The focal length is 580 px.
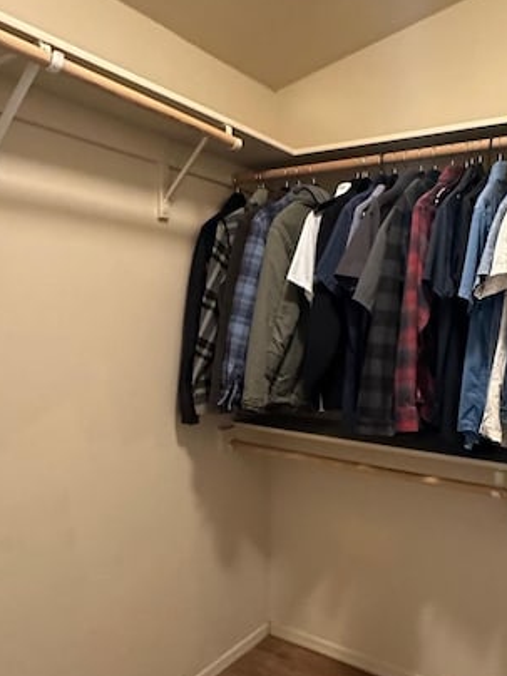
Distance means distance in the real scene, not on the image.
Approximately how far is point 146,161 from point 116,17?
44 centimetres

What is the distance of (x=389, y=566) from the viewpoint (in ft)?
7.35

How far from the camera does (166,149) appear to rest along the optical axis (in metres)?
1.97

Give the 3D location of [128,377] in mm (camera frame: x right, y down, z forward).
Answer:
(-402, 136, 1916)

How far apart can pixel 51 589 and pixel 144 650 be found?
496 millimetres

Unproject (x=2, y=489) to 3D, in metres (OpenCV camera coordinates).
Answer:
(-0.67, 0.41, 1.58)

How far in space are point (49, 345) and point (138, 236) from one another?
0.47m

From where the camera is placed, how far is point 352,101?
2304 mm

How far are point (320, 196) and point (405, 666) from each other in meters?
1.83

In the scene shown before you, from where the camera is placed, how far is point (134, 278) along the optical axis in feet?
6.31

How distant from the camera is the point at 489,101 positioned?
199cm

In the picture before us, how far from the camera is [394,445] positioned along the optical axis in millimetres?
1801

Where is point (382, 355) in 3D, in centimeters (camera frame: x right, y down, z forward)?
(37, 6, 162)

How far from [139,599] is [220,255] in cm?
122

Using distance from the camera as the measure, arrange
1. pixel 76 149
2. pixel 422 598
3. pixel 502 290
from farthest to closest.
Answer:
pixel 422 598, pixel 76 149, pixel 502 290

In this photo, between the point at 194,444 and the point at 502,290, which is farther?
the point at 194,444

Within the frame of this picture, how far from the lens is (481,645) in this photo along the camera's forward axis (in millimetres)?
2024

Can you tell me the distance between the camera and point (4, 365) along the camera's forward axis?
159cm

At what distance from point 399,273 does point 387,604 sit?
1.40m

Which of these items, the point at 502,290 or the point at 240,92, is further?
the point at 240,92

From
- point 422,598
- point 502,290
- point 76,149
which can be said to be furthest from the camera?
point 422,598

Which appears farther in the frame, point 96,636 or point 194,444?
point 194,444

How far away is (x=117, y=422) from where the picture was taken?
1890 millimetres
